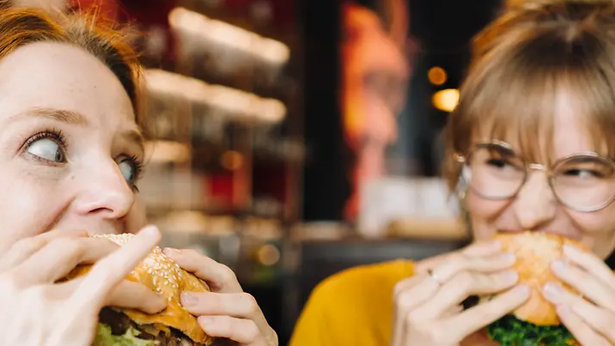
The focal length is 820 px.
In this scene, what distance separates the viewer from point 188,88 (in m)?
7.51

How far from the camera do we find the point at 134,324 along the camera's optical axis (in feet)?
3.55

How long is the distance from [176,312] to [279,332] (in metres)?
6.11

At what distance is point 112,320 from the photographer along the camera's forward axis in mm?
1079

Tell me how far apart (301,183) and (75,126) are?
9012 mm

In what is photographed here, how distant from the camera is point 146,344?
3.48ft

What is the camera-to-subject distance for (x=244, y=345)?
115 centimetres

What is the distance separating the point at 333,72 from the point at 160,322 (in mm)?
9259

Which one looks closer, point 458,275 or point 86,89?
point 86,89

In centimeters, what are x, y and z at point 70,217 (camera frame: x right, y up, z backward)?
(-32, -6, -110)

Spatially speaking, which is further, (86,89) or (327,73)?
(327,73)

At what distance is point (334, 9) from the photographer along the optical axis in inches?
403

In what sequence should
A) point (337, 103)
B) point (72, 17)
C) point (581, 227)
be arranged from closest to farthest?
point (72, 17) < point (581, 227) < point (337, 103)

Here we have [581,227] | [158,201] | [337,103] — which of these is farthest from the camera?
[337,103]

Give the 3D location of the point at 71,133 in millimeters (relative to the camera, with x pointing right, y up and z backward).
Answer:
(-324, 54, -1116)

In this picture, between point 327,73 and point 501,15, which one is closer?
point 501,15

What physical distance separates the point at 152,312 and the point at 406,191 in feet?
15.8

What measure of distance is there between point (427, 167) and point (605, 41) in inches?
229

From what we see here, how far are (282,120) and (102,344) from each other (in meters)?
8.25

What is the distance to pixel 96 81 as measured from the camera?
1178 millimetres

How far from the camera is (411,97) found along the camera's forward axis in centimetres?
776

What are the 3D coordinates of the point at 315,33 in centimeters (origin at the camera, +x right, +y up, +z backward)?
(9, 171, -1025)

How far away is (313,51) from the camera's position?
33.6ft
